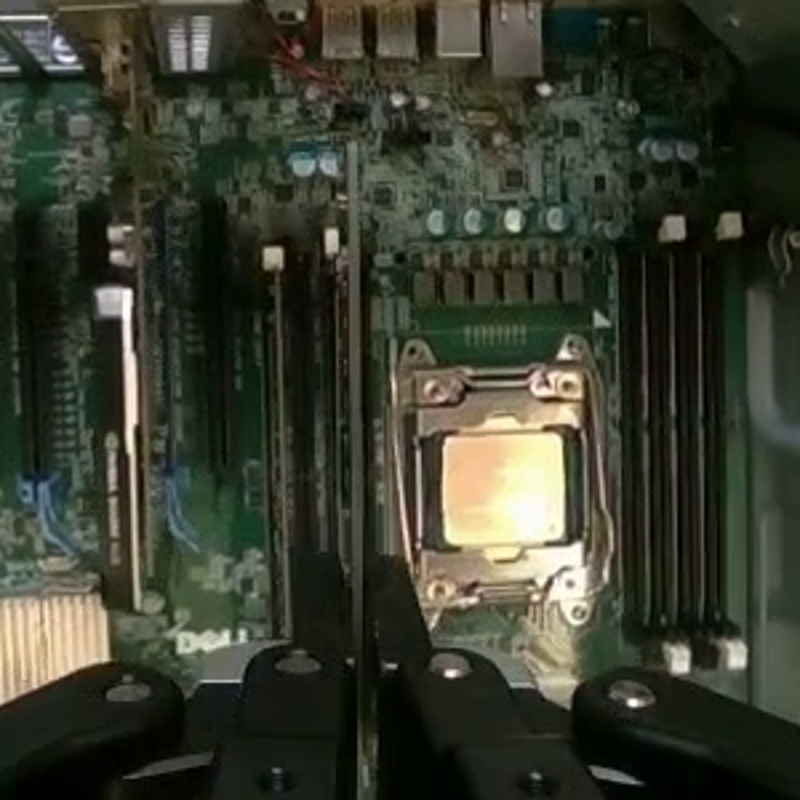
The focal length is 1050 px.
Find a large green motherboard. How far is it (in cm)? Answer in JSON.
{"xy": [345, 252], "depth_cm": 34.7}
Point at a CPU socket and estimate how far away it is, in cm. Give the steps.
Location: (500, 446)
Opposite edges: (500, 369), (500, 601)
Size in pixels = 601 − 369 = 232 px
True size ≈ 8.1 cm
Distance from the camera = focal length × true size / size in pixels = 1050 × 8.1 / 232 = 36.7 cm
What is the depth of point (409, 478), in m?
0.359
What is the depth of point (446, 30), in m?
0.332
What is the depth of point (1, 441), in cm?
35.3
